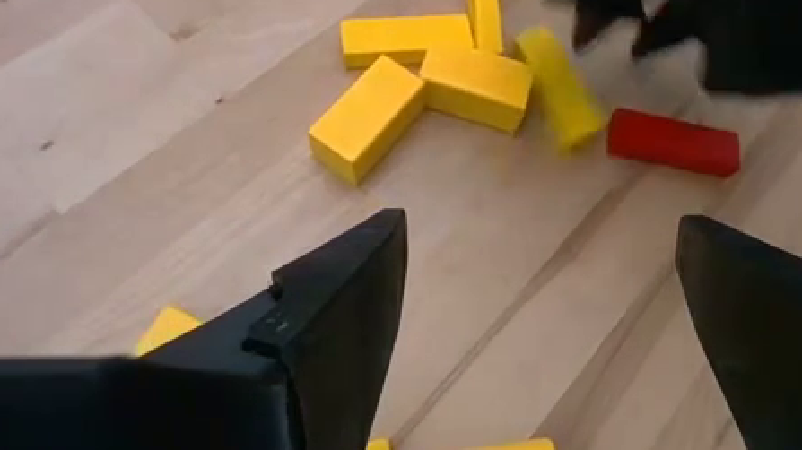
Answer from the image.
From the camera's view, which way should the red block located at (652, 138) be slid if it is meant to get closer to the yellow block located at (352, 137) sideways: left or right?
left
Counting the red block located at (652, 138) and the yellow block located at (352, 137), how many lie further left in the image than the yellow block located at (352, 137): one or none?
none
